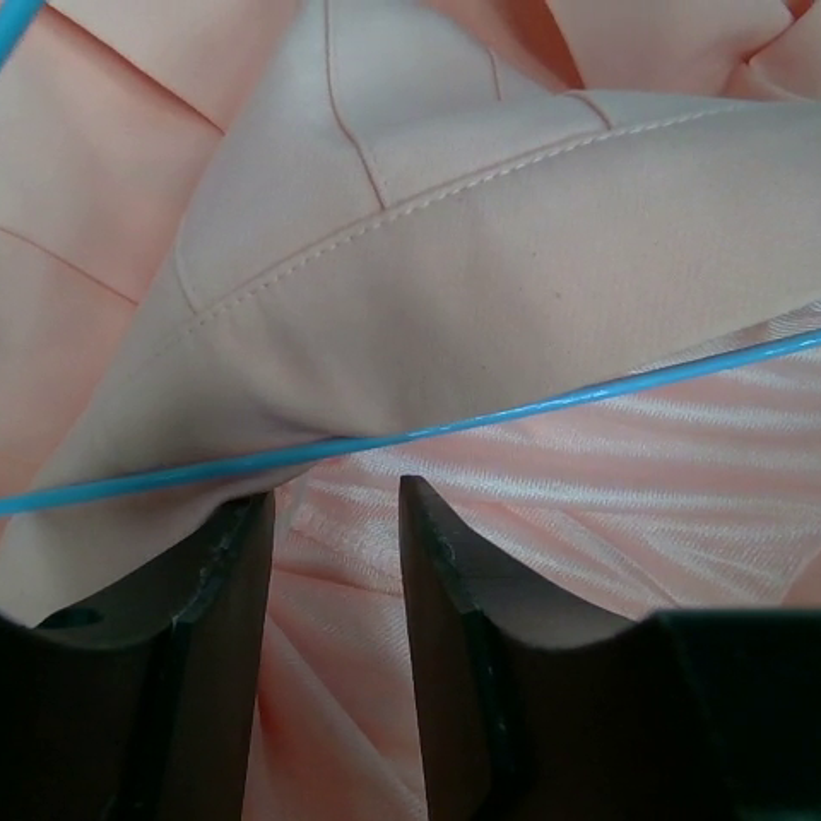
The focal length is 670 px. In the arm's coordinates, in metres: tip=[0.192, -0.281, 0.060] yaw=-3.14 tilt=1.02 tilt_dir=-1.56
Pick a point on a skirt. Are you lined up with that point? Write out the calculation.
Skirt: pixel (474, 257)
Going straight down, the gripper lands at: (339, 497)
Gap right in the picture ≈ 0.024 m
Gap up in the picture ≈ 0.035 m
Picture right, in the arm's axes = (cos(yaw), sin(yaw)) = (cos(-3.14), sin(-3.14)) = (-1.000, -0.002)
Picture up, in the arm's axes = (-sin(yaw), cos(yaw)) = (0.002, -1.000)
Move = gap right × picture right + gap up × picture up = 0.024 × (-1.000, -0.002) + 0.035 × (0.002, -1.000) = (-0.024, -0.035) m
Goal = tip + move = (0.192, -0.281) + (-0.024, -0.035) = (0.168, -0.316) m
Distance to move = √((-0.024)² + (-0.035)²) = 0.042 m
Lined up (within 0.02 m)? 0.042 ≥ 0.02, so no
